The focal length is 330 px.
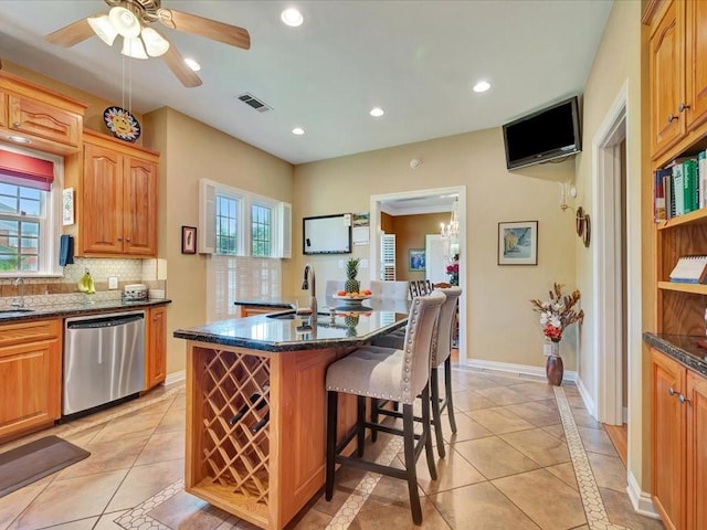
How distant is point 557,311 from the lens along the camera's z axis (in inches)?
137

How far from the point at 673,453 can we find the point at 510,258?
9.13 ft

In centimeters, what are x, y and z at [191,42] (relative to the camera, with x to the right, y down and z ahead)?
(-124, -170, 254)

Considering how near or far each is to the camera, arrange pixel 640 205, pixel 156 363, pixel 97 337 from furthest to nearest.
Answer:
pixel 156 363 → pixel 97 337 → pixel 640 205

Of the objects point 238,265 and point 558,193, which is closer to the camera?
point 558,193

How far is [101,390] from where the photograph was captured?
9.33 ft

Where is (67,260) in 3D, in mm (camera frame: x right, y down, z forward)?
(-2563, -45, 2984)

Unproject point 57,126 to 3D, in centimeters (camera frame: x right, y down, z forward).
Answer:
(-246, -115, 277)

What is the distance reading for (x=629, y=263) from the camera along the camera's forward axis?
6.07 feet

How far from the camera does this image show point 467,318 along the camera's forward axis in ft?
13.9

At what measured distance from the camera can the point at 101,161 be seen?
10.3 feet

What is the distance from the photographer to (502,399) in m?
3.15

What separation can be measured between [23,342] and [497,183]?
4.75 metres

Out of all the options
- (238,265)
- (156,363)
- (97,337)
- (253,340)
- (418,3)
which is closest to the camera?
(253,340)

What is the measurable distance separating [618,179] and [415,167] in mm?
2407

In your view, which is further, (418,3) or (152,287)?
(152,287)

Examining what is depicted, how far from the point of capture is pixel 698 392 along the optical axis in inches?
47.9

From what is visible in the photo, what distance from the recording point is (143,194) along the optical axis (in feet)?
11.4

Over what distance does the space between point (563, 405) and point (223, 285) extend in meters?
3.86

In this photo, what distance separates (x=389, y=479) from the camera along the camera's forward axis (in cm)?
196

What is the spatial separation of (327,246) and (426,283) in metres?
2.81

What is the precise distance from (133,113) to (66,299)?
2.08m

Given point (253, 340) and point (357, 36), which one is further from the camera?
point (357, 36)
